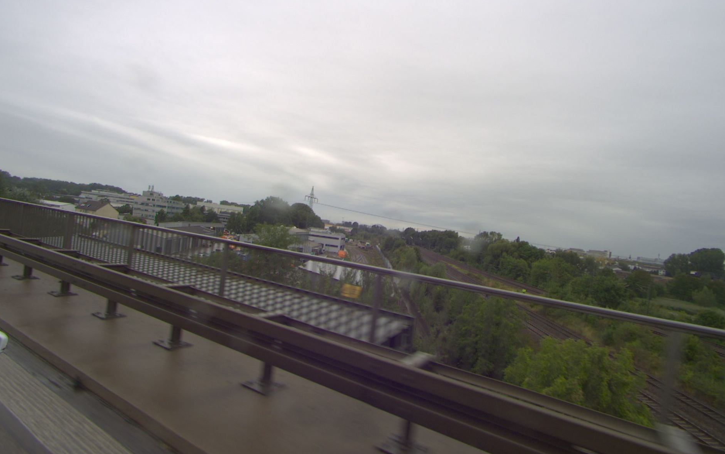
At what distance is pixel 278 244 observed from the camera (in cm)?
3892

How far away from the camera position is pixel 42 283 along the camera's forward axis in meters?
5.86

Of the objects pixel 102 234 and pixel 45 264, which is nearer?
pixel 45 264

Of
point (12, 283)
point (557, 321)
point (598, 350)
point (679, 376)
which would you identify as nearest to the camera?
point (12, 283)

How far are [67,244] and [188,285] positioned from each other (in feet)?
9.76

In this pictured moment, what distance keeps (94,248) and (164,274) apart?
4.20 ft

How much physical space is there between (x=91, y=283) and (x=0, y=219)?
786cm

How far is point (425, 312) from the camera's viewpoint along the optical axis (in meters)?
78.3

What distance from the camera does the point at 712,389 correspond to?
36.8 meters

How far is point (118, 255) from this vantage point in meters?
6.38

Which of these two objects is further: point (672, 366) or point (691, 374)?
point (672, 366)

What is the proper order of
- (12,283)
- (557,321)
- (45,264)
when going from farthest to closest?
(557,321), (12,283), (45,264)

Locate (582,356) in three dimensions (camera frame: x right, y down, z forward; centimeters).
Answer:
(1587, 895, 2710)

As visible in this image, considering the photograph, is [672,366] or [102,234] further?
[672,366]

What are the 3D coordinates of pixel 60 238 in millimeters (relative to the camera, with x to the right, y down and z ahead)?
(-5979, 233, 7600)

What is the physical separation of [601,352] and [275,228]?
96.5ft

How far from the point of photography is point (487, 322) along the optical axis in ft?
151

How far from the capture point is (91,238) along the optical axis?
682 centimetres

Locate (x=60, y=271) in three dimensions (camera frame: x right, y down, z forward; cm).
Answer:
(-364, 52, 463)

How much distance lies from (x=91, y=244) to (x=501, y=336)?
146ft

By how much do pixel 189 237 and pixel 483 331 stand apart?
44670mm

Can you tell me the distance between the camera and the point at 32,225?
8271 millimetres

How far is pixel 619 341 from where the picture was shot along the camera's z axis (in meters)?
52.8
